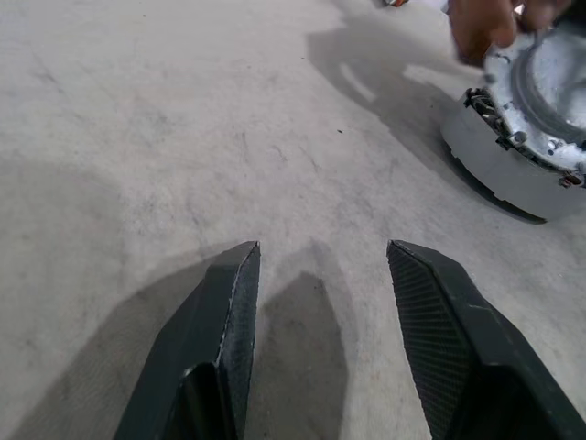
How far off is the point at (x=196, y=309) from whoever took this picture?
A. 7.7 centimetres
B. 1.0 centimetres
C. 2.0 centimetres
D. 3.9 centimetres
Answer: A
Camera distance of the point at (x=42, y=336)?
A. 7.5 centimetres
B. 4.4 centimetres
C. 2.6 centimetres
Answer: A
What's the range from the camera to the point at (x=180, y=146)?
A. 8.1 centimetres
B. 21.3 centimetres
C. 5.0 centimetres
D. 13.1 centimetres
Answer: D
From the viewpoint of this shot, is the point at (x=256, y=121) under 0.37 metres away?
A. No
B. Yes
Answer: B
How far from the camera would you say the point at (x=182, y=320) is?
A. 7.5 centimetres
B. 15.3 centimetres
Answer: A
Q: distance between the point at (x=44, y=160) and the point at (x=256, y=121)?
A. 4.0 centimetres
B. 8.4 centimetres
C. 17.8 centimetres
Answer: B
